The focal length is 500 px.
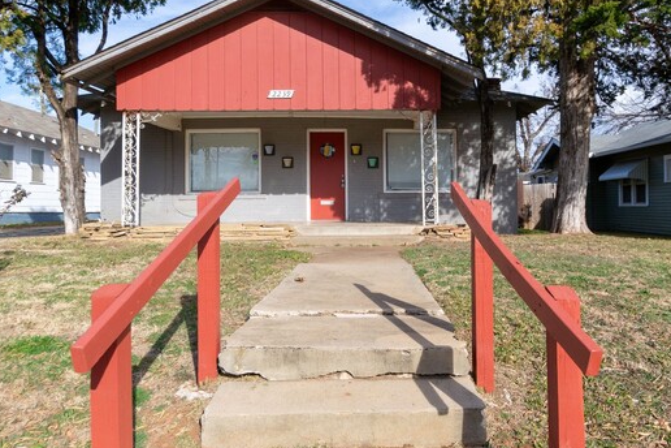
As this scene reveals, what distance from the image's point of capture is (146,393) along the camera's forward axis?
120 inches

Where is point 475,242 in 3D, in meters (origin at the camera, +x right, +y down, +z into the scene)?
(0.90, 0.12, 3.16)

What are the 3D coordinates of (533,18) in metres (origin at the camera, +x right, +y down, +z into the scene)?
(3.91, -4.03, 9.77)

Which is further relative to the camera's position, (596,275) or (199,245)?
(596,275)

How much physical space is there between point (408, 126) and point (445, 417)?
1056 cm

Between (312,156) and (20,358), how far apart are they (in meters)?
9.47

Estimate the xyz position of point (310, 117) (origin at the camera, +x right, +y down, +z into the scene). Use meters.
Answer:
(-0.61, -2.59, 12.32)

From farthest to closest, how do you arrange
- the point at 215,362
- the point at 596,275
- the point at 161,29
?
the point at 161,29 > the point at 596,275 > the point at 215,362

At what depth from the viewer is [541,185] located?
1896cm

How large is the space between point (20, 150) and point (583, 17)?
19466 millimetres

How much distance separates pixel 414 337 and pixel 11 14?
11628mm

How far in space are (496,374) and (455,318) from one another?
84 cm

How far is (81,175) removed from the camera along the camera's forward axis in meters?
12.4

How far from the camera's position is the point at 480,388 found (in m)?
2.91

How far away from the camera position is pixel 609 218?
18.2 metres

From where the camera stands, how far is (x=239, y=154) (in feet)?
41.3

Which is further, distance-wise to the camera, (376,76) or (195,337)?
(376,76)

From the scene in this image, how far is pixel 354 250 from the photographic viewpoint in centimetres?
809

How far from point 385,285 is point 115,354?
299 cm

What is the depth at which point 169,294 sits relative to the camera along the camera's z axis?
493cm

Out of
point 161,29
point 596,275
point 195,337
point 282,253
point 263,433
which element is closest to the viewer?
point 263,433

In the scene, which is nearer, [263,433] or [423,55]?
[263,433]

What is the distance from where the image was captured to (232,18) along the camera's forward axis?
10798mm
